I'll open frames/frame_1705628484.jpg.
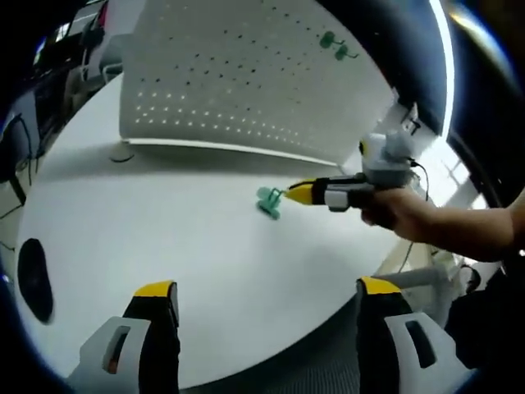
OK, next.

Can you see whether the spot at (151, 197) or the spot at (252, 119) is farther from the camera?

spot at (252, 119)

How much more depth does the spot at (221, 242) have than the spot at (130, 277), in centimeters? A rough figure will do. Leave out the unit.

9

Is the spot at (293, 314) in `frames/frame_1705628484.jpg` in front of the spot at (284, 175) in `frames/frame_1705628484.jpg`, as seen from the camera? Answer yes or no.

Yes.

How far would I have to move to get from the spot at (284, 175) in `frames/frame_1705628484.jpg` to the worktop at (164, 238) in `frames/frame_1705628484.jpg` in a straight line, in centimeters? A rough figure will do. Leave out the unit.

29

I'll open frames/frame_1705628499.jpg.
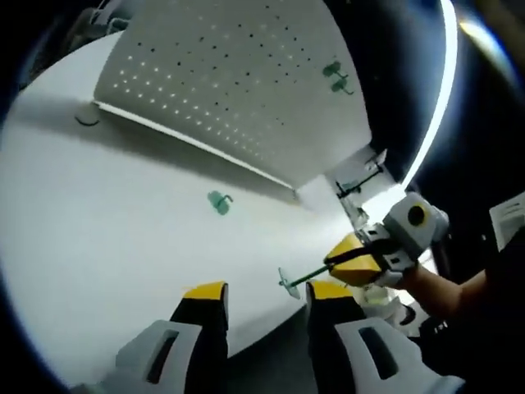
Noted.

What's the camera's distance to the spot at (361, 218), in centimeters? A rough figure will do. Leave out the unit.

356

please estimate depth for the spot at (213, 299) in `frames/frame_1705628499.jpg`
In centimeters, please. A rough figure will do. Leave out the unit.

8

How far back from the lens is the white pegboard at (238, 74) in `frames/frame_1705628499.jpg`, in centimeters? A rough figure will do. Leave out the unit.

23

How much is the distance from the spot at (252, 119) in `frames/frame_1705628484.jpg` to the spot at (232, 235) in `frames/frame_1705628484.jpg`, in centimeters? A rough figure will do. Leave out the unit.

24

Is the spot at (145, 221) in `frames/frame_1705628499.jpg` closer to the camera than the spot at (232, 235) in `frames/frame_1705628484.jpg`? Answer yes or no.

Yes.

